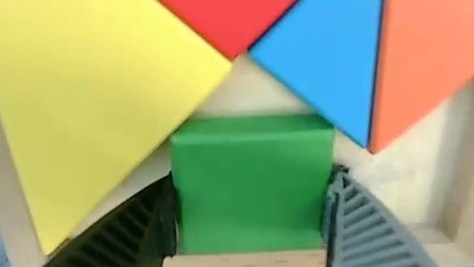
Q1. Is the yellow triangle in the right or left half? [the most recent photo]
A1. left

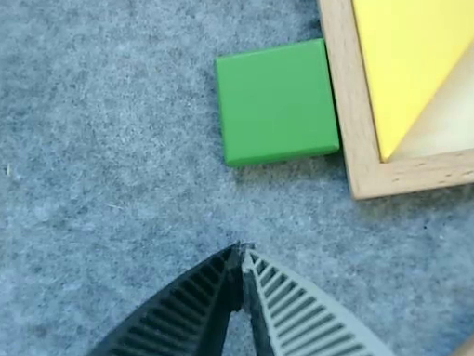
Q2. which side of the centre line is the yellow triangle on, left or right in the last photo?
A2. right

